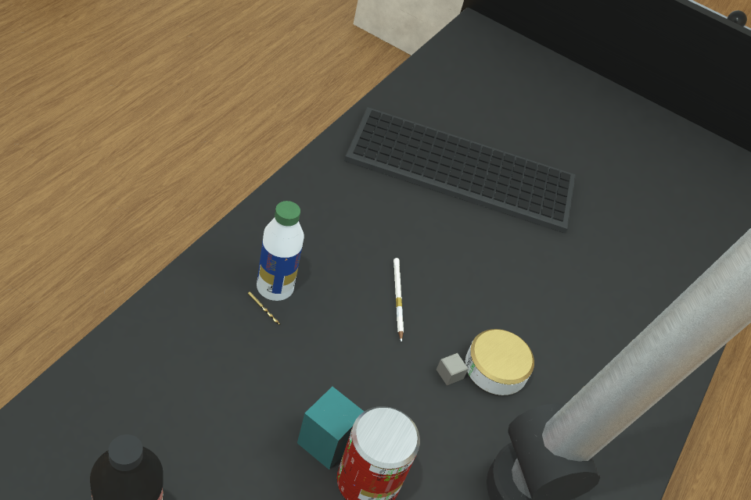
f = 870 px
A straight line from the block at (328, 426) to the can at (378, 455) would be 8.1 cm long.
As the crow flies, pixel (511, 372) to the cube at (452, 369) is 7.5 cm.
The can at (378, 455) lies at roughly 90.2 cm from the camera.
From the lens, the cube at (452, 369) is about 109.5 cm away.
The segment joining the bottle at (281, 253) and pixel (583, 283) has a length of 46.9 cm.
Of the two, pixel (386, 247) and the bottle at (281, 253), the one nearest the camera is the bottle at (281, 253).
